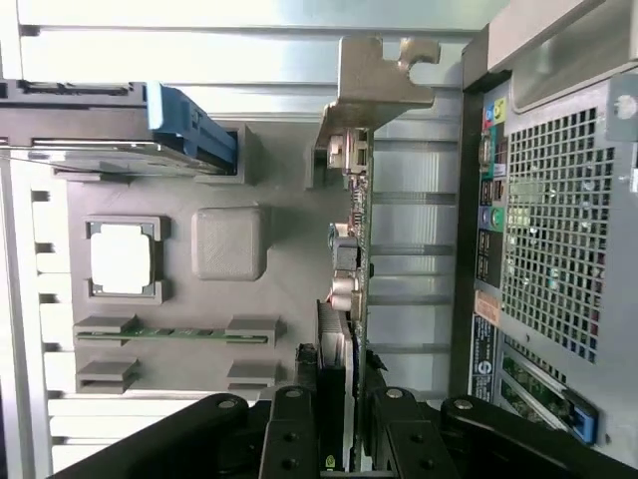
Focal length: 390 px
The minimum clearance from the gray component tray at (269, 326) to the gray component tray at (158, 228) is 77 millimetres.
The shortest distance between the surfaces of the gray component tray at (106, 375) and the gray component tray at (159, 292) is 41 millimetres.
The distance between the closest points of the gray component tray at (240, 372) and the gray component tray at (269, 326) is 23 millimetres.
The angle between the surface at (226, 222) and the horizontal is 7 deg.
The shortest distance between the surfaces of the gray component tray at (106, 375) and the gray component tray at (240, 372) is 72 millimetres.
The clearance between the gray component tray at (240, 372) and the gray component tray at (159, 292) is 71 millimetres.
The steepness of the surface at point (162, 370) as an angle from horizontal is 1 deg.
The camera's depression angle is 84 deg.
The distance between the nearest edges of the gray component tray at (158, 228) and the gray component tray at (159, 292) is 29 millimetres.
